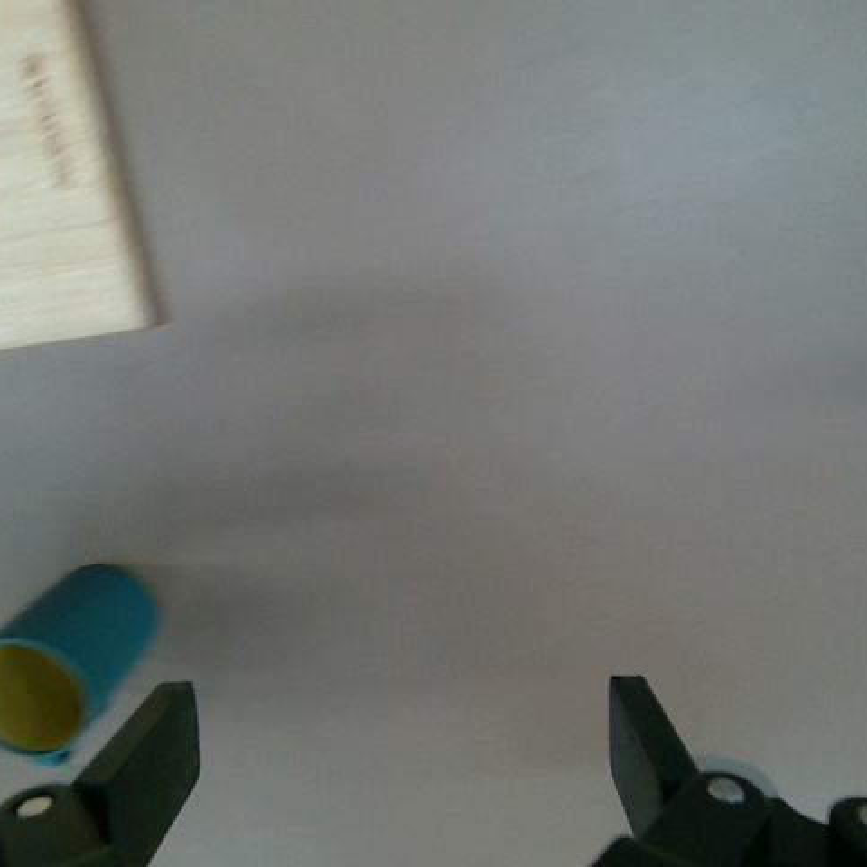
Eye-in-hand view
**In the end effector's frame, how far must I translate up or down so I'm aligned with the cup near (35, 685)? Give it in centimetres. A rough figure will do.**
13 cm down

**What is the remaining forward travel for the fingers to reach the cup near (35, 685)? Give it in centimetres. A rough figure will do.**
about 27 cm

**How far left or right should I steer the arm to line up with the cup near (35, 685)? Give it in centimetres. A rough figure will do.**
25 cm to the left

